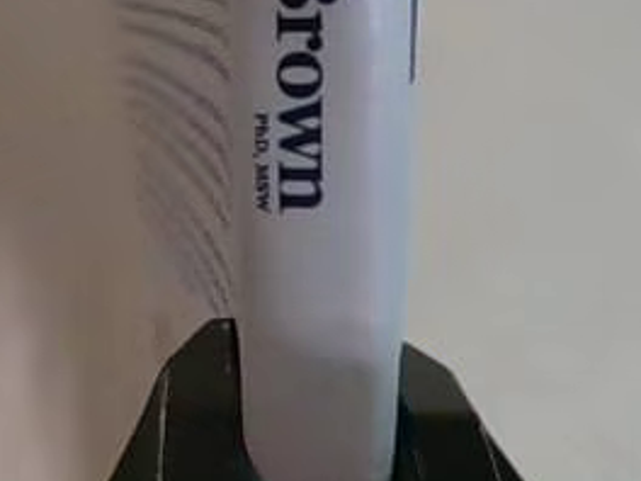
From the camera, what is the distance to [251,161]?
0.230ft

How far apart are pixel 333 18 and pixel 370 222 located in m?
0.014

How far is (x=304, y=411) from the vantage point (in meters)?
0.074

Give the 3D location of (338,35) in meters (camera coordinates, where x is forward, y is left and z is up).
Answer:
(0.067, -0.001, 0.014)

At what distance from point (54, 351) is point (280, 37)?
0.553 ft

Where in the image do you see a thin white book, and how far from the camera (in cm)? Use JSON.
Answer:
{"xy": [321, 23], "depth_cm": 6.7}

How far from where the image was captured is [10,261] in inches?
8.49

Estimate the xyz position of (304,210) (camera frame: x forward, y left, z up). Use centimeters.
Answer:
(7.0, 0.1, 0.2)

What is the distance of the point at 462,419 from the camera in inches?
3.25

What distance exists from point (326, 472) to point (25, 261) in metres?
0.158

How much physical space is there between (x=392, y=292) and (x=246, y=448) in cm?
1.7

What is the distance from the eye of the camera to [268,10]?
0.221ft

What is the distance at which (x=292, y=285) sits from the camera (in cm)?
7.2

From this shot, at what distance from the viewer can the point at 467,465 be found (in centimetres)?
7.8

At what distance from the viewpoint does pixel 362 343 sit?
0.237 feet
